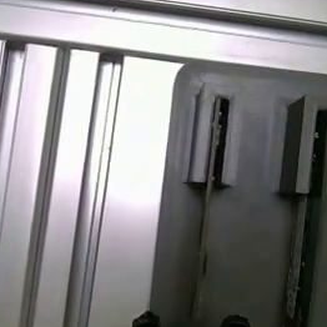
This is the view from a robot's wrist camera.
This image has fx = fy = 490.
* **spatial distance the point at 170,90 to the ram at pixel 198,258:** 2.7 inches
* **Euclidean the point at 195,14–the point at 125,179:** 3.0 inches
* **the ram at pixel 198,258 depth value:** 7.3 inches
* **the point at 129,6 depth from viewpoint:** 8.2 inches
